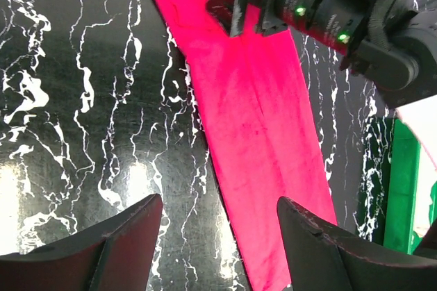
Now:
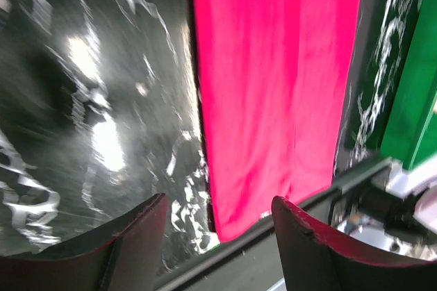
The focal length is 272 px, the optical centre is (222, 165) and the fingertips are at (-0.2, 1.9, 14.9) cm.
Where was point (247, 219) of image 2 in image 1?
[276, 288]
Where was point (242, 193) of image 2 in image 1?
[269, 269]
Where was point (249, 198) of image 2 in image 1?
[274, 271]
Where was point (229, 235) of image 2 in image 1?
out of view
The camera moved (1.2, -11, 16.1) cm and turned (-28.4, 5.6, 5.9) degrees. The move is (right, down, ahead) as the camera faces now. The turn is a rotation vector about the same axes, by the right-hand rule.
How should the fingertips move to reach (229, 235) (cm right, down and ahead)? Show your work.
Match in image 1: out of view, so can't triangulate
Estimated depth ≈ 31.2 cm
Right of the camera = (x - centre x) · depth / focal length = (229 - 222) · 31.2 / 272 = 0.8 cm
Down from the camera = (y - centre y) · depth / focal length = (235 - 165) · 31.2 / 272 = 8.0 cm
From the fingertips = (right, down, depth) - fingertips = (0.8, 8.0, 31.2) - (-0.2, 1.9, 14.9) = (1.0, 6.1, 16.3) cm
Would the fingertips close on that exact spot? no
